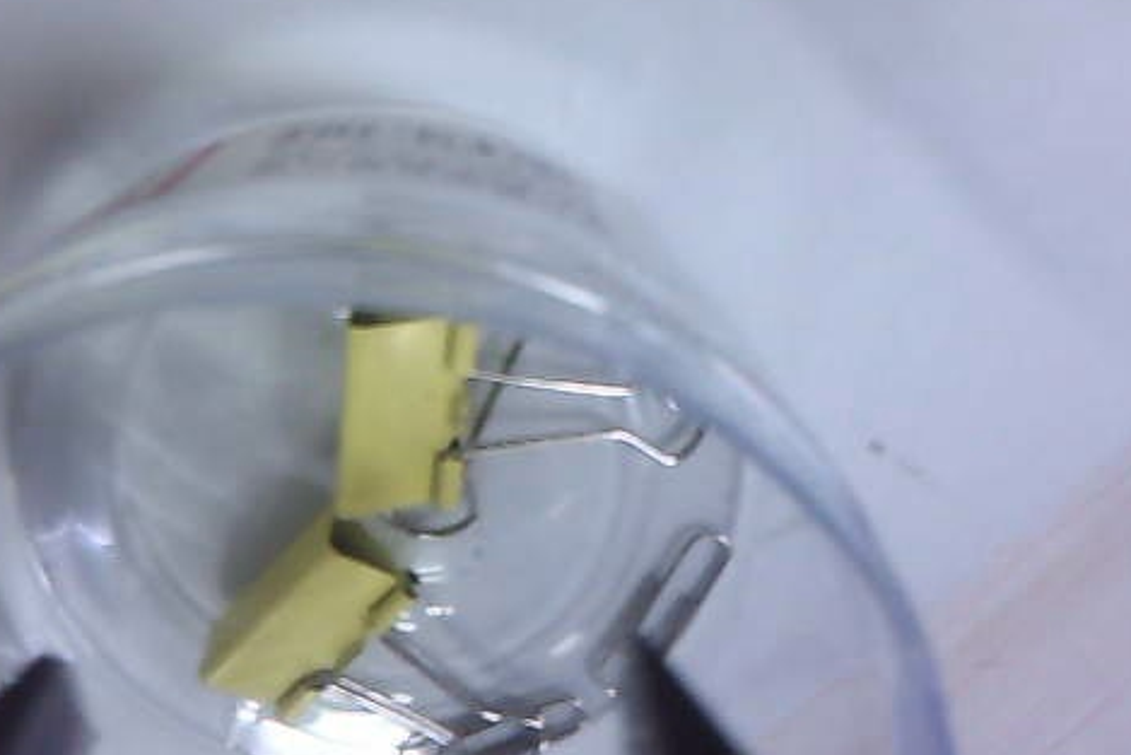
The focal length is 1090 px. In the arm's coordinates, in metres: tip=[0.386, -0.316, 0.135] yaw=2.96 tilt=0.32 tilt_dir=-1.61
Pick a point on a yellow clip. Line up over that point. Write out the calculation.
Yellow clip: pixel (411, 365)
Going straight down, the gripper lands at: (392, 477)
Offset right in the picture ≈ 0.002 m
Offset up in the picture ≈ 0.015 m
Picture right, in the arm's axes = (cos(yaw), sin(yaw)) = (cos(2.96), sin(2.96)) = (-0.984, 0.181)
Picture up, in the arm's axes = (-sin(yaw), cos(yaw)) = (-0.181, -0.984)
Move = offset right * picture right + offset up * picture up = 0.002 * (-0.984, 0.181) + 0.015 * (-0.181, -0.984) = (-0.005, -0.014) m
New position = tip + move = (0.386, -0.316) + (-0.005, -0.014) = (0.381, -0.330) m
Distance to move = sqrt((-0.005)^2 + (-0.014)^2) = 0.015 m
Lined up to begin with (within 0.02 m)? 0.015 < 0.02, so yes
